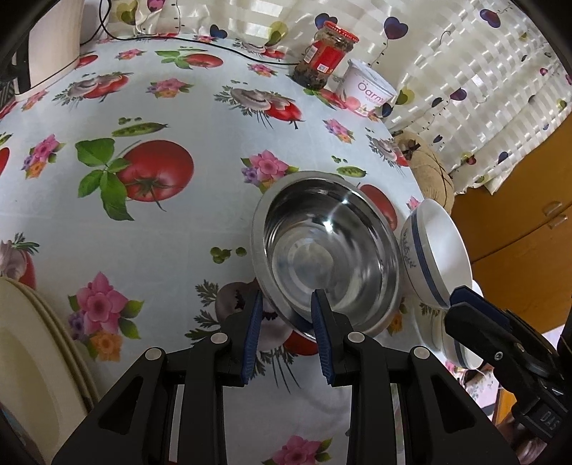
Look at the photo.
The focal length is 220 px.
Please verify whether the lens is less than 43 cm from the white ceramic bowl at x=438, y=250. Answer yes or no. yes
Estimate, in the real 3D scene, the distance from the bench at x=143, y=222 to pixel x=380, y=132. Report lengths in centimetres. 42.7
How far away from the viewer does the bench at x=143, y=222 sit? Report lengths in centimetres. 13.2
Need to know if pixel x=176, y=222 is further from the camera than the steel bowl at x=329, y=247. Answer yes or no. no
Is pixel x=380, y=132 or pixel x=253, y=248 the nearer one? pixel x=253, y=248
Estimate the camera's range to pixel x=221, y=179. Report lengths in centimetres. 17.3
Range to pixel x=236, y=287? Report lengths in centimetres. 14.5
